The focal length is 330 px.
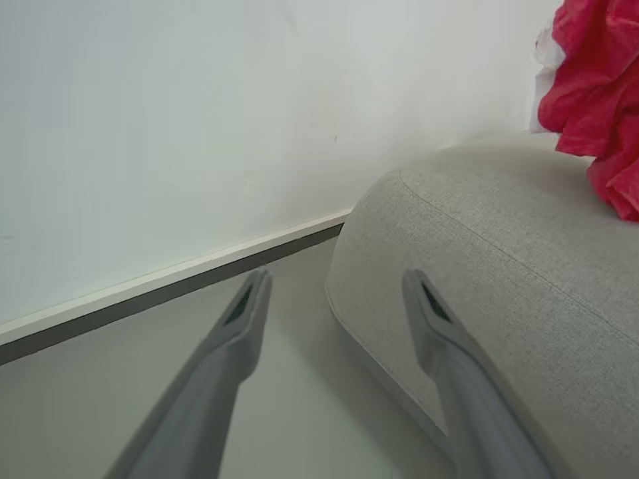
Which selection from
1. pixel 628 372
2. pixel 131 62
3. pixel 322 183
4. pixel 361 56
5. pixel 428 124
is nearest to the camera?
pixel 628 372

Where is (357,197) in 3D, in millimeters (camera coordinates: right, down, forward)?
(92, -101, 774)

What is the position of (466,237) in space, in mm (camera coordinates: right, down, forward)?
(148, -3, 322)

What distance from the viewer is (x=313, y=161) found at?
24.09 inches

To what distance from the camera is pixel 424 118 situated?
750 millimetres

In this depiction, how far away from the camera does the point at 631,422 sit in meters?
0.228

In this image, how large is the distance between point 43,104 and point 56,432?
38.3 cm

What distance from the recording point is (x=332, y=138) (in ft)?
1.994

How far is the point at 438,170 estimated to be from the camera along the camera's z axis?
38.5 centimetres

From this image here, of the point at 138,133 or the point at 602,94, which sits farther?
the point at 138,133

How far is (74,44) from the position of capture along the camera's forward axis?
313 millimetres

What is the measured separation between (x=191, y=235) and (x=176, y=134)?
170mm

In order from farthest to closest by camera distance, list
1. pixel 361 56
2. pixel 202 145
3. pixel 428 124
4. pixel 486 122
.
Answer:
pixel 486 122 → pixel 428 124 → pixel 361 56 → pixel 202 145

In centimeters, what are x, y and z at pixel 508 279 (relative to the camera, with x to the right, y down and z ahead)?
(17.5, 3.7, 29.3)

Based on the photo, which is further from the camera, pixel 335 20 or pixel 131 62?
pixel 335 20

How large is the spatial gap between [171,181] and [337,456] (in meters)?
0.442

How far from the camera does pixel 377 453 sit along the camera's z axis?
1.426 feet

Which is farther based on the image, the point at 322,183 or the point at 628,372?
the point at 322,183

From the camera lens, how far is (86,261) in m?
0.444

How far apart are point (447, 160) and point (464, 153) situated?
0.130 ft

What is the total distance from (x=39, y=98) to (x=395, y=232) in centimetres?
38.6

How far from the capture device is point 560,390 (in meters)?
0.260

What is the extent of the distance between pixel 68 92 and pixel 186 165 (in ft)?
0.504
